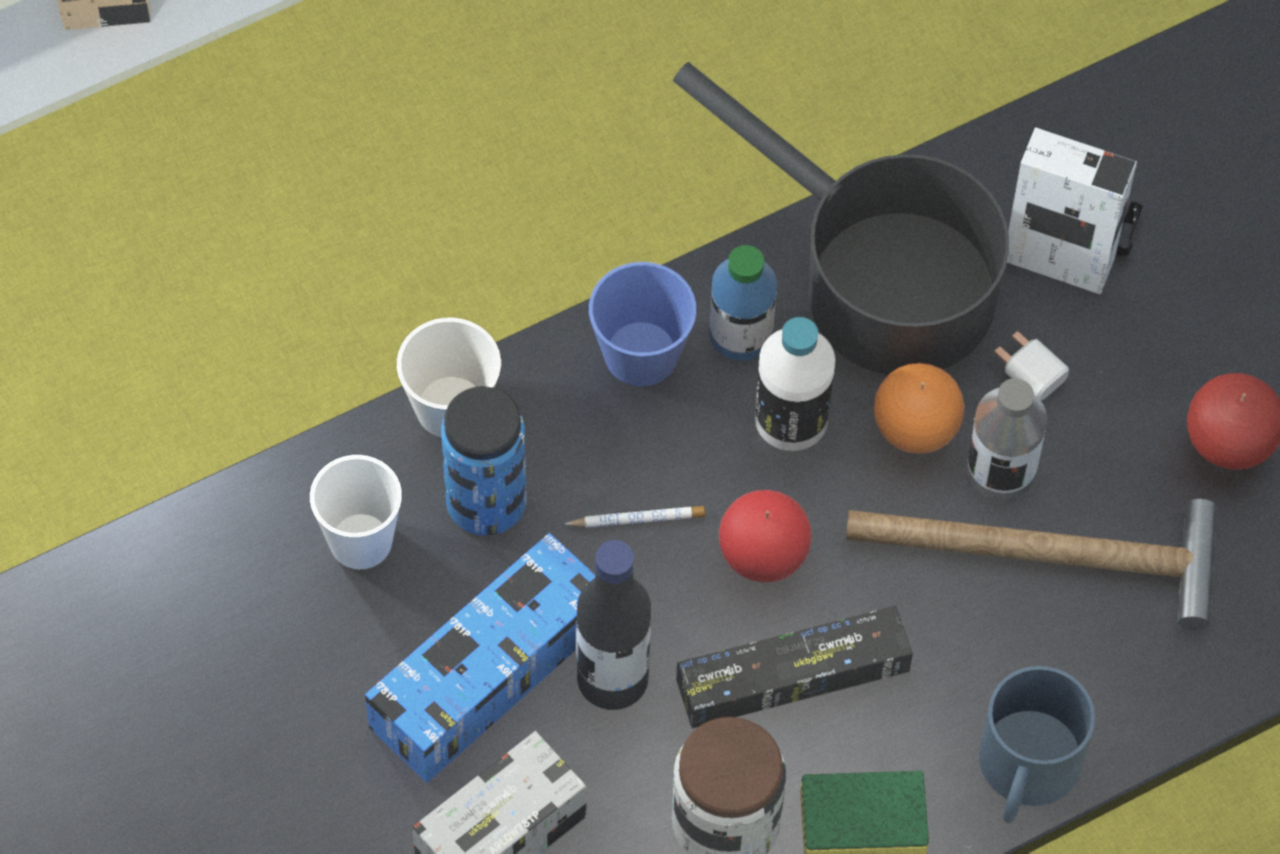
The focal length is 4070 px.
How far into the scene is the box @ (481, 660), counting from the camera, in centimetres? Digits only.
332
camera to the bottle @ (1006, 441) distance pls
Measure in centimetres. Digits only.
338
Not the pixel distance, the real one: how far is the box @ (481, 660) from pixel (418, 438), in centimetres? Digits only.
26
Is pixel (1160, 162) less than 700cm out from the lens? Yes or no?
Yes.
Which is closer to the camera if you compare pixel (390, 253) and pixel (357, 557)?
pixel (357, 557)
